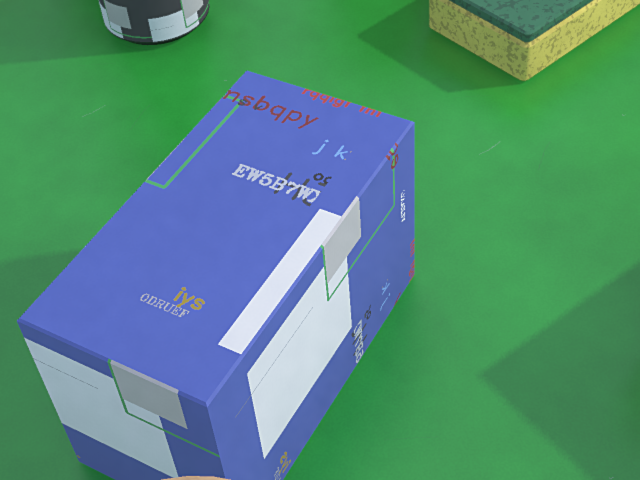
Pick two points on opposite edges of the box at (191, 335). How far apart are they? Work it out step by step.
Actual span ≈ 14.8 cm
Edges: (103, 473), (342, 100)
Span in the image = √((342 - 103)² + (473 - 100)²) = 443 px
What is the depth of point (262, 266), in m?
0.31
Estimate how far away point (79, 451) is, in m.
0.35
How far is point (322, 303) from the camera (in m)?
0.33
